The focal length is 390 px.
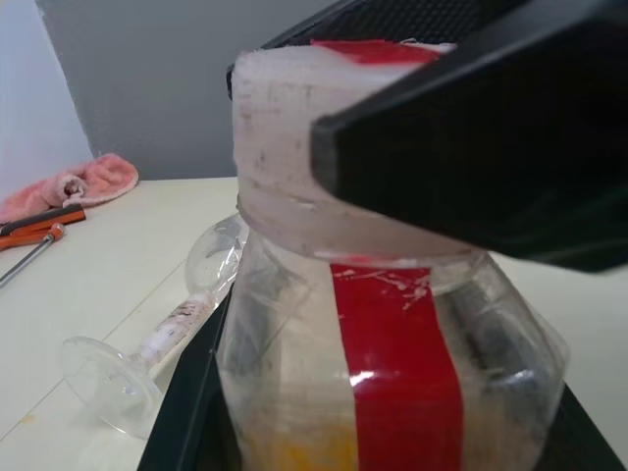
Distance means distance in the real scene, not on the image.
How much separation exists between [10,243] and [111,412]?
0.437 metres

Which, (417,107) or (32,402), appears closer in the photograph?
(417,107)

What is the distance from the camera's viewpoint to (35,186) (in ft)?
2.283

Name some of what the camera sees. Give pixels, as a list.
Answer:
- bottle (392, 364)

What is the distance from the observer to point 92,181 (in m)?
0.683

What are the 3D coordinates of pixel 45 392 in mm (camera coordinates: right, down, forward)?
(-194, 112, 276)

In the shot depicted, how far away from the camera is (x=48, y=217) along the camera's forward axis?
583 millimetres

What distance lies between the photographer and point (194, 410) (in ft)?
0.185

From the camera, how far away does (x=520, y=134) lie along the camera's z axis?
0.146 ft

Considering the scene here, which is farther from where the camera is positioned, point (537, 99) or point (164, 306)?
point (164, 306)

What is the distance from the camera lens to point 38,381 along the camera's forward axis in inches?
11.28

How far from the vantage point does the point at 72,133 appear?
782mm

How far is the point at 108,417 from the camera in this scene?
23.5cm

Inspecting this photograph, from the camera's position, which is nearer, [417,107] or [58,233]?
[417,107]

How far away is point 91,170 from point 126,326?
48.2 cm

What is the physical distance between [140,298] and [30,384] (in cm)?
10.6

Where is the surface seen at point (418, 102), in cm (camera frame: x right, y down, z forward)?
(1.3, -1.7, 4.8)

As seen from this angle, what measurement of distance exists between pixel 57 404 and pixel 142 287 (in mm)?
139
